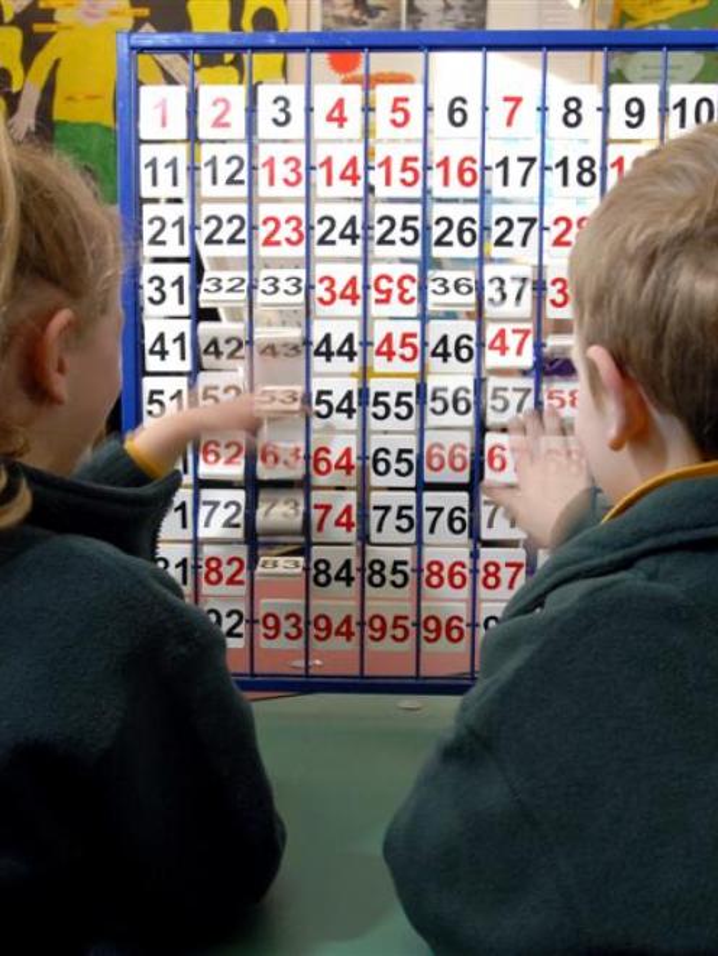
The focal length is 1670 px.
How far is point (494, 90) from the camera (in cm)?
134.8
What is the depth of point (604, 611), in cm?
93.3
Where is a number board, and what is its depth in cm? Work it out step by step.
Location: (366, 320)
Edges: (285, 684), (430, 36)
Apparent size = sqrt((430 - 285)**2 + (684 - 36)**2) = 664 px
True size ~ 54.0 cm
Depth = focal length * true size / apparent size = 1670 * 54.0 / 664 = 135.8 cm
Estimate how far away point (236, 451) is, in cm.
138.5
